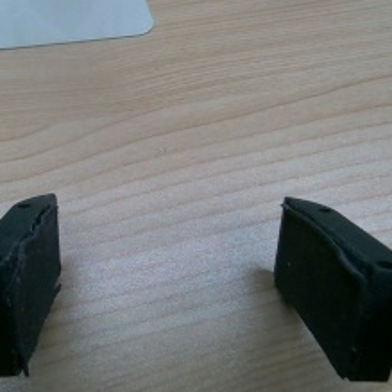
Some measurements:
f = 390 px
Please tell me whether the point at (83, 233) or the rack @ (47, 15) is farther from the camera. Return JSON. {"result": "rack @ (47, 15)"}
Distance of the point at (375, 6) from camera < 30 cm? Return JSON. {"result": true}
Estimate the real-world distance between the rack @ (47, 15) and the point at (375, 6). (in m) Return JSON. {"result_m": 0.157}
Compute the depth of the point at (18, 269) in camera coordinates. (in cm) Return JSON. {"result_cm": 6.4}
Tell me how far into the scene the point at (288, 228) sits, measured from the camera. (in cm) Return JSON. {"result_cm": 9.1}
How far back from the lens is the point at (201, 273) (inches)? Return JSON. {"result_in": 4.3}
